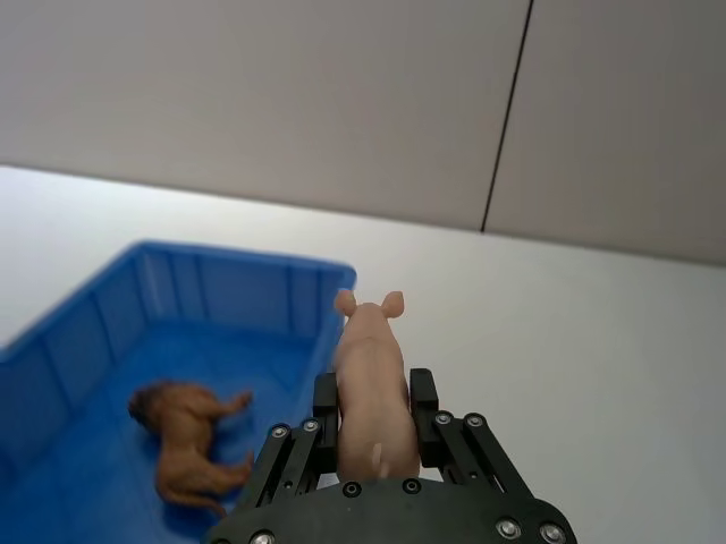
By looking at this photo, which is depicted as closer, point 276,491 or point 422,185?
point 276,491

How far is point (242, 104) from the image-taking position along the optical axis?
55.1cm

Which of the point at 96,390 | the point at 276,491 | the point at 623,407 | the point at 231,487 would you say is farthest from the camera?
the point at 623,407

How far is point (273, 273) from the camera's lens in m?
0.34

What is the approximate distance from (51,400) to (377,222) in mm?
392

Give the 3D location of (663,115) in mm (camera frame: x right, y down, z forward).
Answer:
(312, -163, 457)

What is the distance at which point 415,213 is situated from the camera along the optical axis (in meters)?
0.58

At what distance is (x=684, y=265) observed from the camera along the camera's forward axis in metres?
0.51

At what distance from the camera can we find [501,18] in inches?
17.62

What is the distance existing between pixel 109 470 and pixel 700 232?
0.61 metres

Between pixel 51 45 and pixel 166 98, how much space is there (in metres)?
0.15

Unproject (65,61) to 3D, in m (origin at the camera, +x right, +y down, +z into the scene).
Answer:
(-0.379, -0.270, 0.566)

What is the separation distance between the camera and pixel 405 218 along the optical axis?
583mm

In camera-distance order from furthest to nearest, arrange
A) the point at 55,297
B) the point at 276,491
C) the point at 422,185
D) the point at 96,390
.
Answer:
the point at 422,185 → the point at 55,297 → the point at 96,390 → the point at 276,491

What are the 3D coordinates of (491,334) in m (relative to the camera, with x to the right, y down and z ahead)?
(0.115, 0.055, 0.393)

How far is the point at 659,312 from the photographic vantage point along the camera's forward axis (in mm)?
431

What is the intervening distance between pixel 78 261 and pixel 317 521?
463 millimetres

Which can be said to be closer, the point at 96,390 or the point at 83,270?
the point at 96,390

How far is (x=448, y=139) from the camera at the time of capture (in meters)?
0.52

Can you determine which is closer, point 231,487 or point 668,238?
point 231,487

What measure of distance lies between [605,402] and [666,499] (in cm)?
7.5

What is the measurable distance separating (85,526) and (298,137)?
0.45m

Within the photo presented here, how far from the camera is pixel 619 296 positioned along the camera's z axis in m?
0.45
